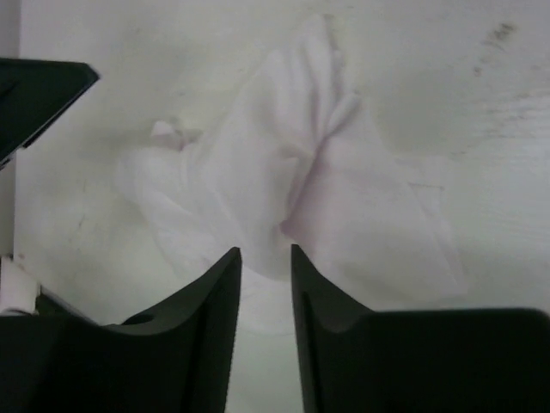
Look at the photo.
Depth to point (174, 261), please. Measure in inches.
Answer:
Roughly 12.7 in
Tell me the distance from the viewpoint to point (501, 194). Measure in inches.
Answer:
Roughly 6.3 in
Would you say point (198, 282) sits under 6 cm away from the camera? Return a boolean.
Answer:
False
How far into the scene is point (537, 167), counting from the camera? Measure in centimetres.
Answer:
Roughly 15.2 cm
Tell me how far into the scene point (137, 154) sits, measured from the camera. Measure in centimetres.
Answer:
Roughly 36.4 cm
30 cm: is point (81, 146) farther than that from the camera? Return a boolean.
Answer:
True
